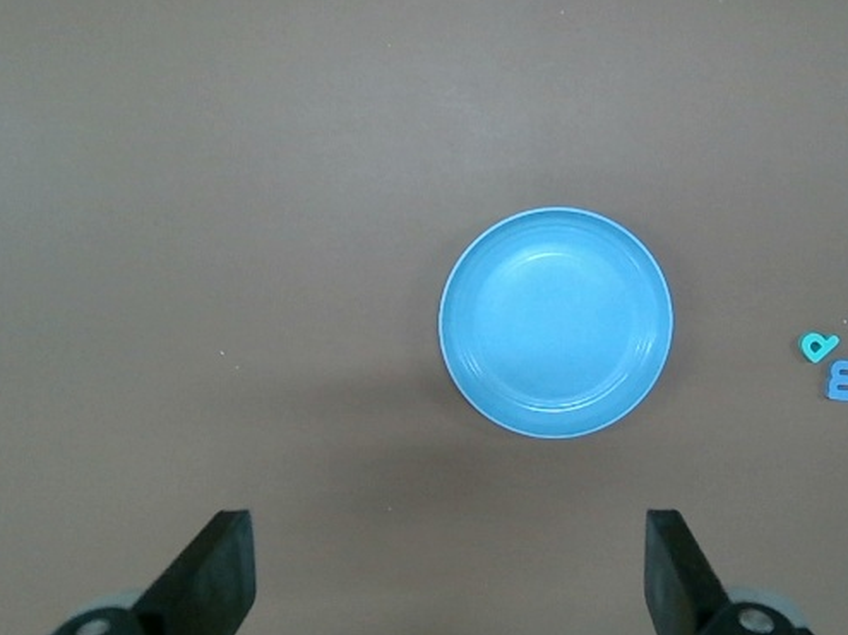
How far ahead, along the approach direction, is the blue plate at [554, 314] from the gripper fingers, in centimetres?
41.6 centimetres

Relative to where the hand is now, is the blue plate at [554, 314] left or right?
right

